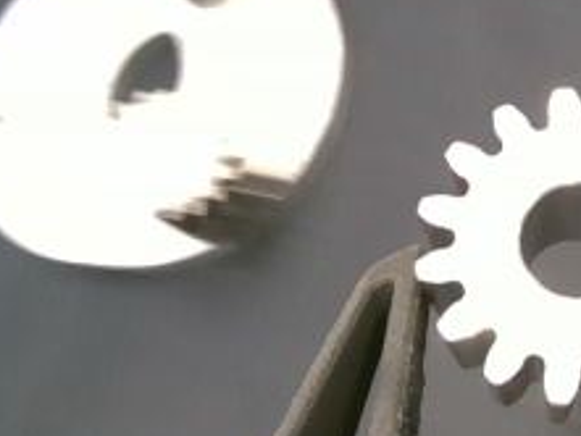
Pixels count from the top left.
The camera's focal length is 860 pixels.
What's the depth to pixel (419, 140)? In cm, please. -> 28.9
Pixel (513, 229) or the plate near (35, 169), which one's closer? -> pixel (513, 229)
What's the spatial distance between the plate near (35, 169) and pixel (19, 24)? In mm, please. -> 64
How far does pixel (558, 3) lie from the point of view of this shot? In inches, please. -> 11.2
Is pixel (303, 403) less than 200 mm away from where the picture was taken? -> Yes
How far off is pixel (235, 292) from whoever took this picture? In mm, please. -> 301
